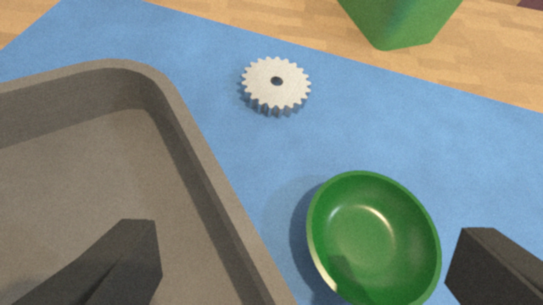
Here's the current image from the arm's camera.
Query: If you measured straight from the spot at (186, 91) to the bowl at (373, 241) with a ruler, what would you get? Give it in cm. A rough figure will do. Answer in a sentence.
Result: The bowl at (373, 241) lies at a distance from the spot at (186, 91) of about 17 centimeters.
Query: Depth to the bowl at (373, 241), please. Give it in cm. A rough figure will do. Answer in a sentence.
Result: From where the picture was taken, the bowl at (373, 241) is about 16 centimeters away.
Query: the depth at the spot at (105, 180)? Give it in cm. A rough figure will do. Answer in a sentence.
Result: The estimated depth of the spot at (105, 180) from the camera is 16 centimeters.
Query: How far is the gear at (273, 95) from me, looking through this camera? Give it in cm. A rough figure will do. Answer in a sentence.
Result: The depth of the gear at (273, 95) is 20 centimeters.
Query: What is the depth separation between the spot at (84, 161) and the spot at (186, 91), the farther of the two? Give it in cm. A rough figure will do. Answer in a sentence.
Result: Compared with the spot at (84, 161), the spot at (186, 91) is farther from the lens by 4 centimeters.
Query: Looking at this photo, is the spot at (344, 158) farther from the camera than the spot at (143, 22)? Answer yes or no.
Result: no
